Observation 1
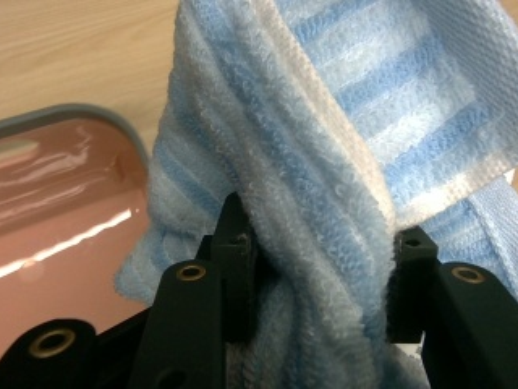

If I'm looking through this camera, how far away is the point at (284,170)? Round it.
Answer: 0.08 m
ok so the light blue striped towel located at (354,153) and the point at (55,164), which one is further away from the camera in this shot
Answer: the point at (55,164)
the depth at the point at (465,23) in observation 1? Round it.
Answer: 0.09 m
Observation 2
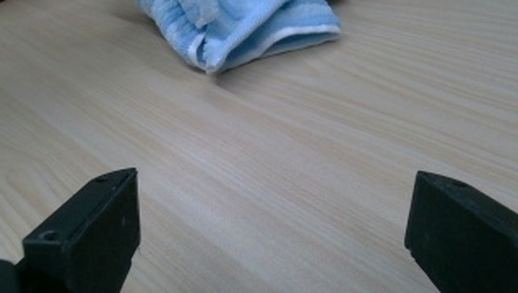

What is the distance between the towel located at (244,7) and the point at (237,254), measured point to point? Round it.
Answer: 0.16 m
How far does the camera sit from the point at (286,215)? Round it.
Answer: 0.16 m
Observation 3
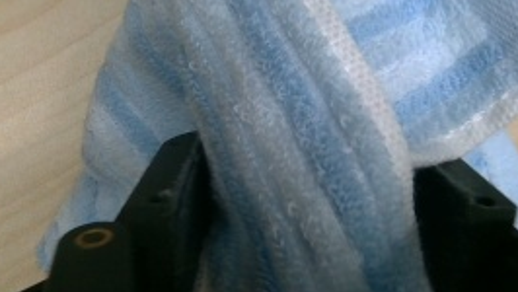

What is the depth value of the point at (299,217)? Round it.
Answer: 0.08 m
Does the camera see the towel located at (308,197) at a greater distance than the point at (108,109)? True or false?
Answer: false
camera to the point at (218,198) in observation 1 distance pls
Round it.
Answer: 0.11 m
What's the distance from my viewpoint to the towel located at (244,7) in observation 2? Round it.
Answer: 0.24 m
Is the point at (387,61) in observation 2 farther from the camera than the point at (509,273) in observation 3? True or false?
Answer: true
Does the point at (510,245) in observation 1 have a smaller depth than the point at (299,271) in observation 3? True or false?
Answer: false
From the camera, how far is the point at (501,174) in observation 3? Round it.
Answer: 0.17 m
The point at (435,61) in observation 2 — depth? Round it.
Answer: 0.24 m
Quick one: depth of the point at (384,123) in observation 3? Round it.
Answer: 0.08 m
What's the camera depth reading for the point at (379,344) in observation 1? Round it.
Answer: 0.07 m
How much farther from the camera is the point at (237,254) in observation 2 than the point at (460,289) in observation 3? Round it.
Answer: 0.07 m
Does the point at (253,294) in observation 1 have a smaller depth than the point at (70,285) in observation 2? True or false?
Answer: false
